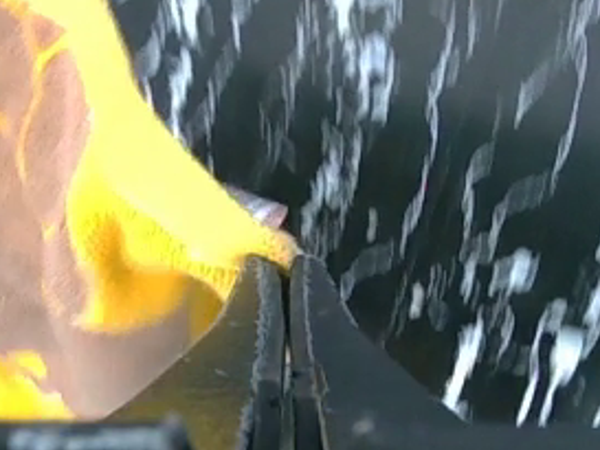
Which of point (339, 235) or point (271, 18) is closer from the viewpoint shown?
point (339, 235)

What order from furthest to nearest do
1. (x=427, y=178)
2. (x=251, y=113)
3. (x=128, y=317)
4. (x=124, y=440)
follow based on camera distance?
(x=251, y=113), (x=427, y=178), (x=128, y=317), (x=124, y=440)

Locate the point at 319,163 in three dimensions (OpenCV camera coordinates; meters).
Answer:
(0.011, -0.036, 0.501)

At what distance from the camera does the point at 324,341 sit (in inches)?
4.10

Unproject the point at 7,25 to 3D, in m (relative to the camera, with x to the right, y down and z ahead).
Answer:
(-0.066, -0.045, 0.190)

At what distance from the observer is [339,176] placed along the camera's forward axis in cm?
49.6

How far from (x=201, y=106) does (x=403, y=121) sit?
0.126 meters

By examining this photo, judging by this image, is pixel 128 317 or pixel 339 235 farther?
pixel 339 235

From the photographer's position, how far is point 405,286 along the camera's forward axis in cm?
47.0

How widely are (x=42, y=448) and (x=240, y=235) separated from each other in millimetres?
113

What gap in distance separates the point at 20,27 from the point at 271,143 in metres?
0.325

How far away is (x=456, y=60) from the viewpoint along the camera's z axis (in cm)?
49.8

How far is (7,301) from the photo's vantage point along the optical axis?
0.679ft

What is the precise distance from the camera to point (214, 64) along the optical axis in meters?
0.536

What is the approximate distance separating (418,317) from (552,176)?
4.16 inches

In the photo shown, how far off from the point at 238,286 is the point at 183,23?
17.67 inches

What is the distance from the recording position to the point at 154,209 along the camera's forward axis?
16.0 centimetres

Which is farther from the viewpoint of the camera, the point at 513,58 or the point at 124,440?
the point at 513,58

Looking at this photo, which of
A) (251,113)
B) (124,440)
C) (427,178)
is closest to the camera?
(124,440)

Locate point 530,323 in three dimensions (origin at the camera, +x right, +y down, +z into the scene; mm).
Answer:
(119, 51, 450)

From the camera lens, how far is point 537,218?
463 mm

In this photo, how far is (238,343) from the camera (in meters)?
0.103

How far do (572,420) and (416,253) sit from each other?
0.115m
